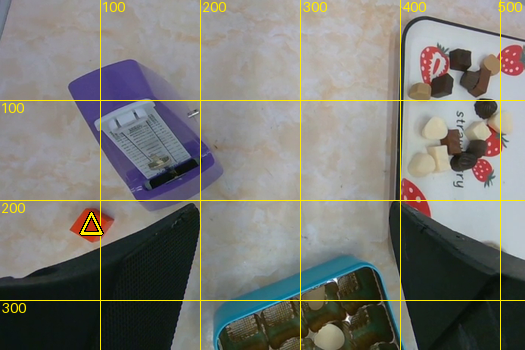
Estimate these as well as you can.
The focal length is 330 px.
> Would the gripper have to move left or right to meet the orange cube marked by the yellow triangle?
left
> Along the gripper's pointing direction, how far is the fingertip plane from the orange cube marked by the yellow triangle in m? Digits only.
0.083
